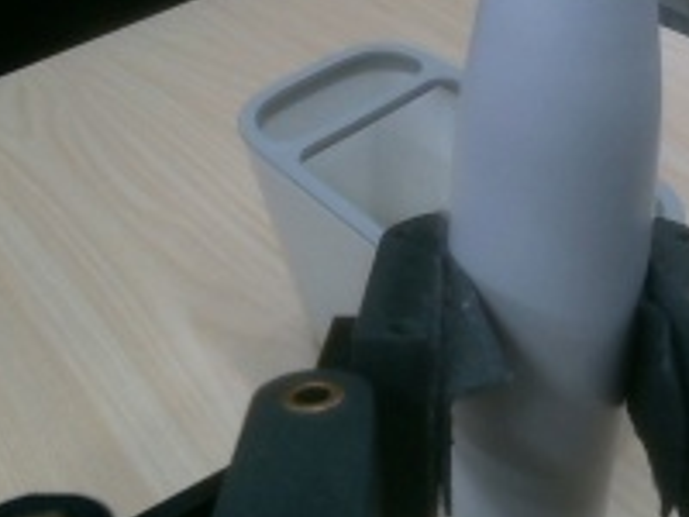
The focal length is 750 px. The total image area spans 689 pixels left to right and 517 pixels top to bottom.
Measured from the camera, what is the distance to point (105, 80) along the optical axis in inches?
20.14

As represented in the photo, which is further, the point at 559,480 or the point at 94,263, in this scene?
the point at 94,263

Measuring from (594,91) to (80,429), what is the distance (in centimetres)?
29.7

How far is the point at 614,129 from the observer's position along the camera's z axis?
75 mm

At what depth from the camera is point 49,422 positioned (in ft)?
1.085

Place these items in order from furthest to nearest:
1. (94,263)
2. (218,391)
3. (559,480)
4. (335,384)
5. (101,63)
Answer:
(101,63)
(94,263)
(218,391)
(559,480)
(335,384)

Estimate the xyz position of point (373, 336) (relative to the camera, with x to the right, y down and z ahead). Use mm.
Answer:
(3, 7, 73)

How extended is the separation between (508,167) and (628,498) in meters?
0.225

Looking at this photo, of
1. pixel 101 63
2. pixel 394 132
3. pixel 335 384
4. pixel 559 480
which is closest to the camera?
pixel 335 384

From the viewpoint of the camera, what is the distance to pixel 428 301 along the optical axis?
0.079m

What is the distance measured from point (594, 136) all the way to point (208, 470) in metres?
0.258

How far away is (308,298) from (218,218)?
0.361 feet

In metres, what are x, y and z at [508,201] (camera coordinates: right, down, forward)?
(0.018, -0.006, 0.081)

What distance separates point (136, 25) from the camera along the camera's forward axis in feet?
1.831

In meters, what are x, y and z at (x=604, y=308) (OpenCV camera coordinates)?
(0.030, 0.006, 0.084)

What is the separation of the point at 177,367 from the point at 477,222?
0.896ft

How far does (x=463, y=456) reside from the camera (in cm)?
10.2

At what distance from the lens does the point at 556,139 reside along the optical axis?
76mm

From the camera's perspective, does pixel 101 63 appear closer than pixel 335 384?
No

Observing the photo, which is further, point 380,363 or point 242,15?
point 242,15

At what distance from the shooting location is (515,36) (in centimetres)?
7.5

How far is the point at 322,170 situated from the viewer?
0.844 ft

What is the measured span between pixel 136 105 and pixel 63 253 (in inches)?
5.01
